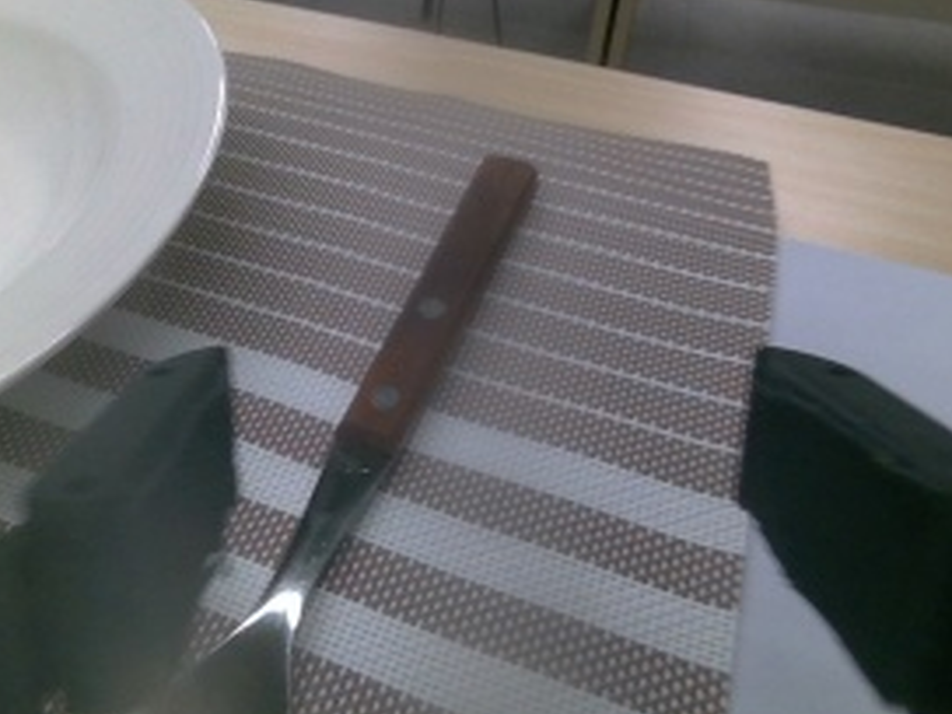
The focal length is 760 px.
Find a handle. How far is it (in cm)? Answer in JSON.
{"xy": [442, 302], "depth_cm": 17.2}
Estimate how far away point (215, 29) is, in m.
0.305
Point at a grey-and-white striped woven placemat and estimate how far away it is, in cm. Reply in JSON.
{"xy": [519, 624], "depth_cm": 13.3}
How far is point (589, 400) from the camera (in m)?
0.164
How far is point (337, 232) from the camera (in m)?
0.199
